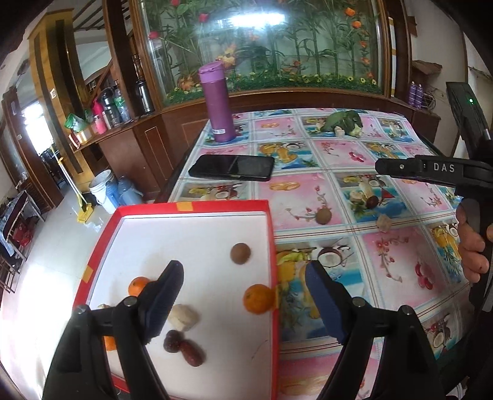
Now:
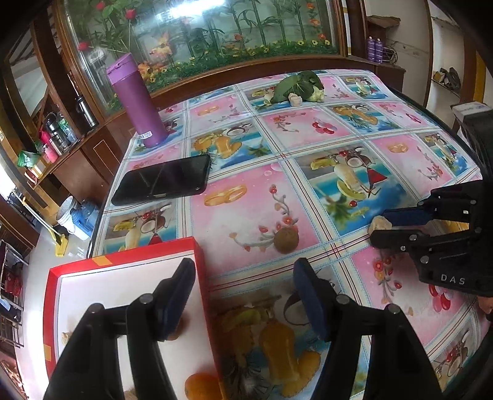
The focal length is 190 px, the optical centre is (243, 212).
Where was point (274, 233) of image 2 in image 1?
[315, 213]
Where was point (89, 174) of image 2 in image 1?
[133, 154]
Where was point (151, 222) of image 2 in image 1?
[225, 192]
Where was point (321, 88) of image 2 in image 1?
[360, 126]
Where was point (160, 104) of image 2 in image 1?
hidden
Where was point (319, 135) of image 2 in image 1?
[353, 161]
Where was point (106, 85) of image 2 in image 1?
[168, 77]
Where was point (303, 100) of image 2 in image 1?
[345, 133]
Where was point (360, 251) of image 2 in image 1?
[368, 234]
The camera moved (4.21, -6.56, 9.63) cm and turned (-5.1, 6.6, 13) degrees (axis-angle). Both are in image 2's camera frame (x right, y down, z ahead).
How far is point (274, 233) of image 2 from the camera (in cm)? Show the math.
Same point in image 1: (315, 213)
Lens distortion: small
With the camera's turn undone = (315, 213) rotated by (5.1, -6.6, -13) degrees = (288, 183)
Shift in y = 183 − 233 = -50 px
Pixels from centre = 183 − 212 = -29 px
Depth = (focal length × move down − pixels from centre × move ahead) / shift = (190 × (-6.56) − (-29) × 9.63) / (-50) = (-1246.4 − (-279.27)) / (-50) = -967.13 / (-50) = 19.3 cm
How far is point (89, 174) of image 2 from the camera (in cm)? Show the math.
Same point in image 1: (133, 154)
Lens distortion: too large to triangulate
Depth by eye ≈ 104.3 cm
